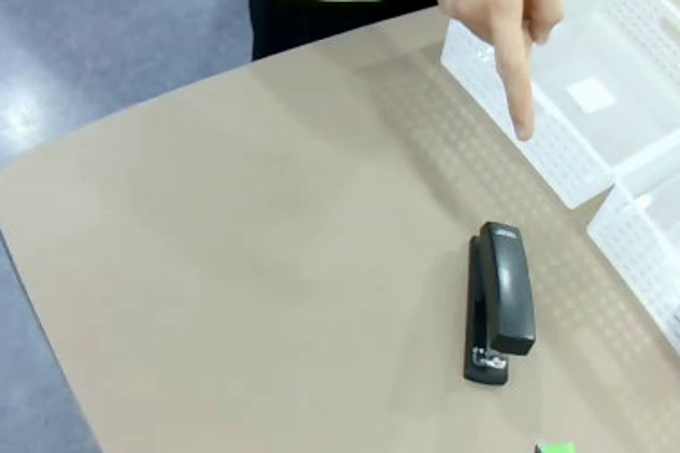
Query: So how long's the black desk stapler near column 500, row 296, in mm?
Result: About 117 millimeters
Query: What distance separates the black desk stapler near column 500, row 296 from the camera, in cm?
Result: About 42.9 centimeters
